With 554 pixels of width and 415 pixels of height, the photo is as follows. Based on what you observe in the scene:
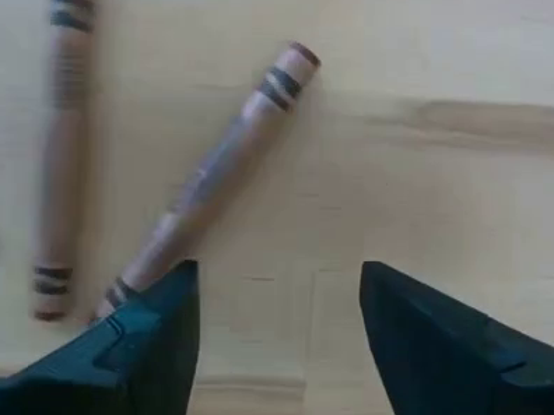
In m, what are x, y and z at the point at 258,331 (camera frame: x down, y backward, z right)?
(0.034, -0.122, -0.005)

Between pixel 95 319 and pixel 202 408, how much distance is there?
0.039 meters

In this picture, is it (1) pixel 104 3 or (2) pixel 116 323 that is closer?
(2) pixel 116 323

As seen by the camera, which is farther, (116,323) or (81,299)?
(81,299)

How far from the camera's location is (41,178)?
10.9 centimetres

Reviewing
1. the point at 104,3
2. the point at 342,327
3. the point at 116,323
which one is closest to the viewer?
the point at 116,323

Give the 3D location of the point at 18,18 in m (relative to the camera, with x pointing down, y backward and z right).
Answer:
(-0.044, -0.102, -0.061)

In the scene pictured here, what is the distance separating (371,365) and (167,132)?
3.29 inches

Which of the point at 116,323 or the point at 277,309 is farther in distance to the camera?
the point at 277,309

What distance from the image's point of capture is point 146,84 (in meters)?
0.108

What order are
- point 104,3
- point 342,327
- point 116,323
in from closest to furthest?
point 116,323 < point 104,3 < point 342,327

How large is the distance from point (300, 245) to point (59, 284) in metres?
0.063

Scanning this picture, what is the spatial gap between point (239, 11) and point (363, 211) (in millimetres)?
58

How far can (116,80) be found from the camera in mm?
107

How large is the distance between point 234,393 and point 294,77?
0.086 metres

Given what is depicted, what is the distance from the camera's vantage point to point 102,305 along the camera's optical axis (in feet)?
0.384

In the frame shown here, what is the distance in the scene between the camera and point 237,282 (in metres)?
0.119

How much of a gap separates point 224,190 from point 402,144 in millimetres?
46

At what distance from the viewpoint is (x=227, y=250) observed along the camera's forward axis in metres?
0.117

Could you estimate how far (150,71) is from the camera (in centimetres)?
10.7

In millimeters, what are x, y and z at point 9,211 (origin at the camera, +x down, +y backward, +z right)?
(1, -110, -68)

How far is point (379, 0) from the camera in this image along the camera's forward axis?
0.357 feet

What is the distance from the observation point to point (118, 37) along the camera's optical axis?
105mm
